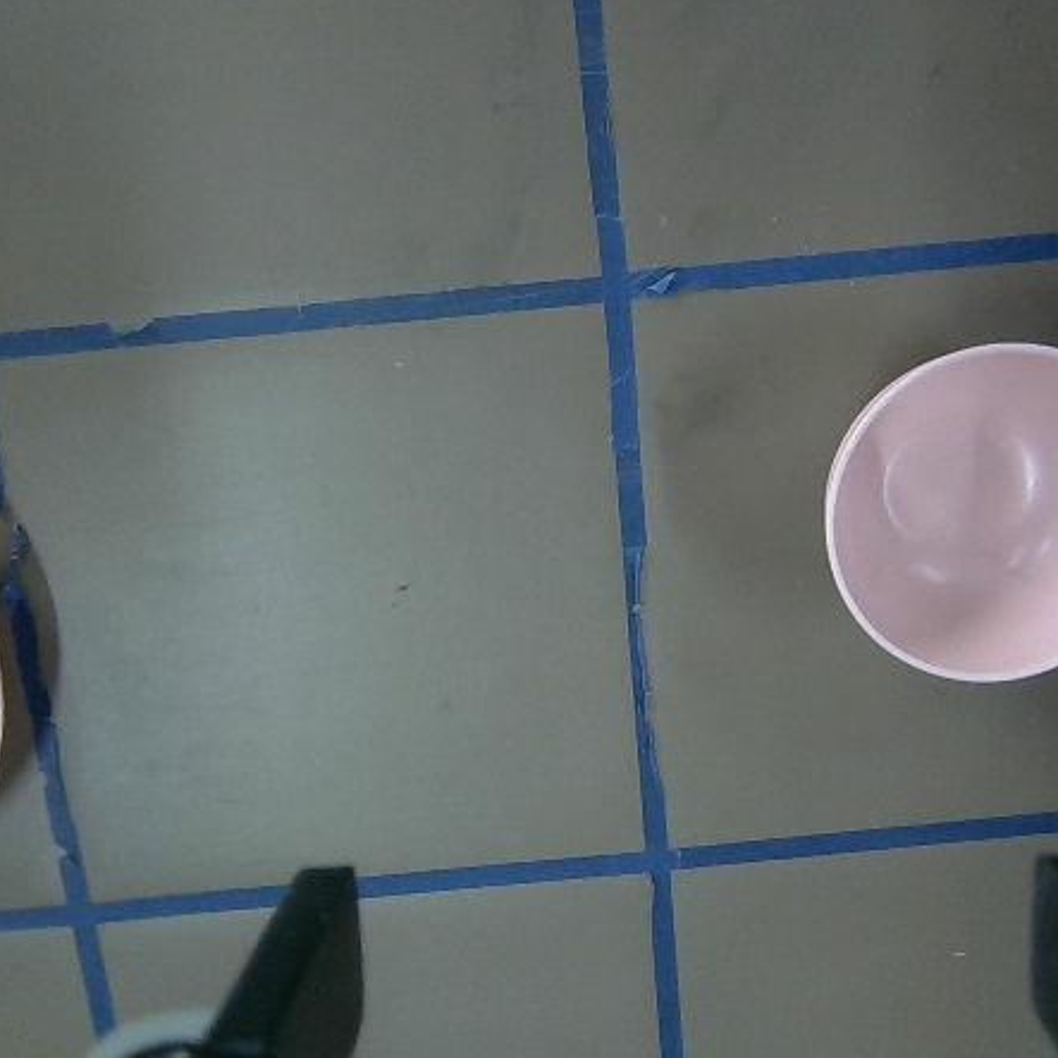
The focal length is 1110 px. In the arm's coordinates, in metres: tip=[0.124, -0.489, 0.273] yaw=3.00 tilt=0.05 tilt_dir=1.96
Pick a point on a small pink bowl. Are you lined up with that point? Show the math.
Small pink bowl: at (997, 495)
Spot straight below the gripper: (624, 533)
Offset right in the picture ≈ 0.143 m
Offset up in the picture ≈ 0.012 m
Picture right, in the arm's axes = (cos(yaw), sin(yaw)) = (cos(3.00), sin(3.00)) = (-0.990, 0.141)
Picture up, in the arm's axes = (-sin(yaw), cos(yaw)) = (-0.141, -0.990)
Move = offset right · picture right + offset up · picture up = 0.143 · (-0.990, 0.141) + 0.012 · (-0.141, -0.990) = (-0.143, 0.008) m
Goal = tip + move = (0.124, -0.489) + (-0.143, 0.008) = (-0.019, -0.481) m
Distance to move = √((-0.143)² + 0.008²) = 0.143 m
Lined up (within 0.02 m)? 0.143 ≥ 0.02, so no
